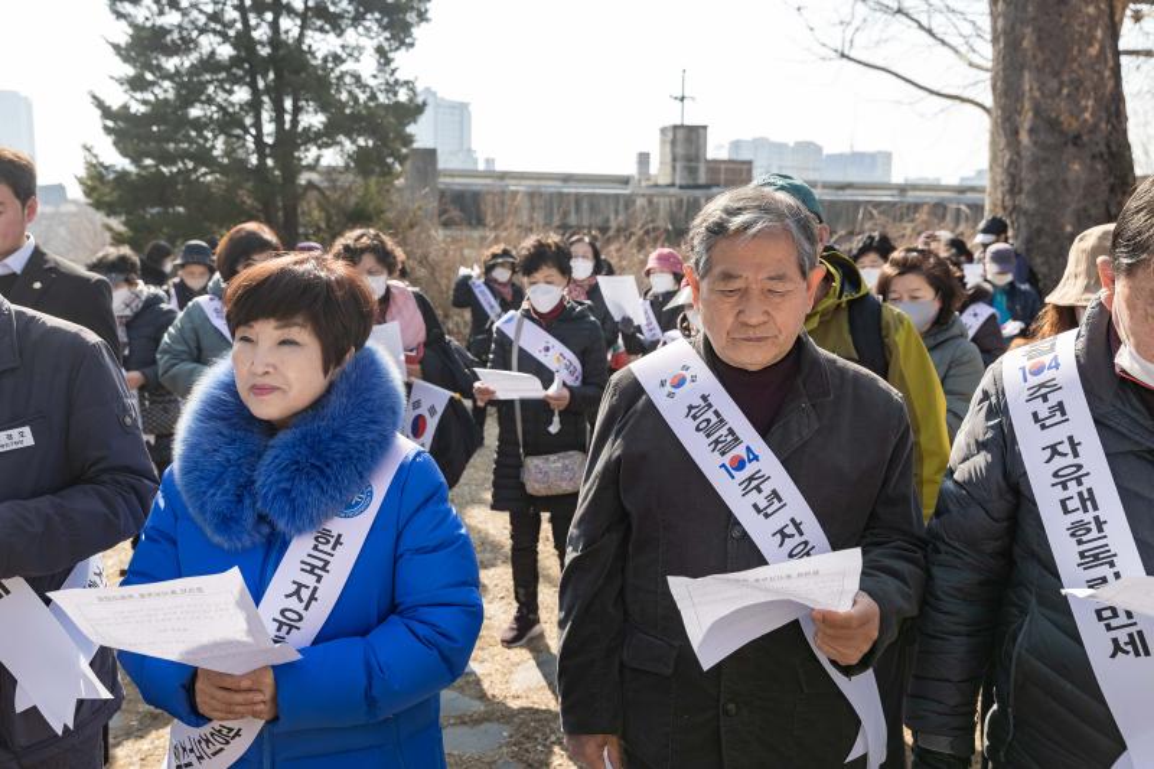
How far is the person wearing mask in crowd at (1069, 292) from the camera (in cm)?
275.2
